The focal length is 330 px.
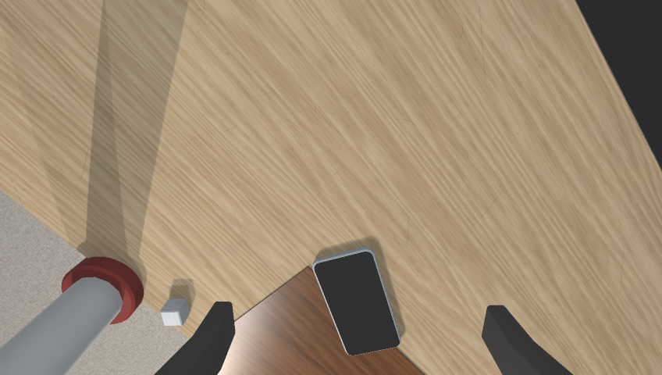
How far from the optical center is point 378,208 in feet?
1.230

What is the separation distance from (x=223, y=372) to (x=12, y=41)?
1.508 feet

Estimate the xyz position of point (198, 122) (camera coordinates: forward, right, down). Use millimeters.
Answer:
(344, -136, -67)

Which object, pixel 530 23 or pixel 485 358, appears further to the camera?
pixel 485 358

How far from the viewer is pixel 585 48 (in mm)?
306

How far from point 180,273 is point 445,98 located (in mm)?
368

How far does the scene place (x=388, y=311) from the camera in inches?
16.38

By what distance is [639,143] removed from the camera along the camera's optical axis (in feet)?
1.107

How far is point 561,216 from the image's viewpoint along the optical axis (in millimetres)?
371

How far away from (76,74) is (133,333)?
69.75 inches

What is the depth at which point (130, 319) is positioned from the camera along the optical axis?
1.653m

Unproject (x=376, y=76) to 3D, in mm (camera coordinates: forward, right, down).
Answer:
(322, 44, -106)

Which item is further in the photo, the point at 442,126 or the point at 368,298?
the point at 368,298

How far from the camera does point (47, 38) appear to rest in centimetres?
31.9

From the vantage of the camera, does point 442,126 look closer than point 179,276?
Yes

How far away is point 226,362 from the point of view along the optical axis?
0.470 metres

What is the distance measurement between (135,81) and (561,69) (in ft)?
1.348

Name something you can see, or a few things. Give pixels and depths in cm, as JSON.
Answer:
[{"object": "cube", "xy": [175, 312], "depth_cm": 41.1}, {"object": "phone", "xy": [357, 301], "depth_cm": 41.2}]
